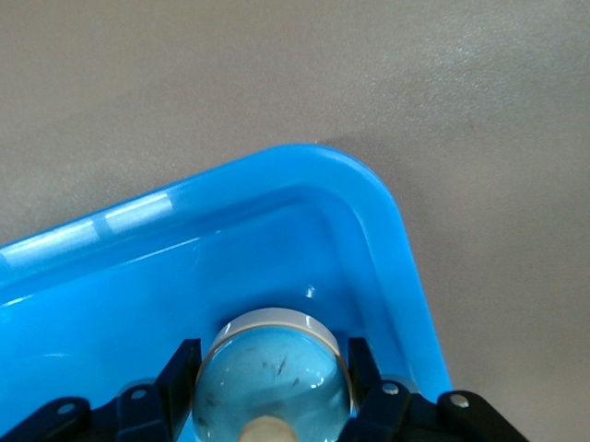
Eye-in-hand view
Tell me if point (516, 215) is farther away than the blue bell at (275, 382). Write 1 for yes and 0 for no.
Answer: 1
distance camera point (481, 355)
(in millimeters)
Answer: approximately 164 mm
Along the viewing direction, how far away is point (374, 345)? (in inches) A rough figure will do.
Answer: approximately 6 in
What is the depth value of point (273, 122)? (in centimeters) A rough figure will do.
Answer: approximately 15 cm
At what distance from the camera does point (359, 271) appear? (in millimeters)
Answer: approximately 149 mm
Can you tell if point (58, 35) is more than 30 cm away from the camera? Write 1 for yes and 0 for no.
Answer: 0
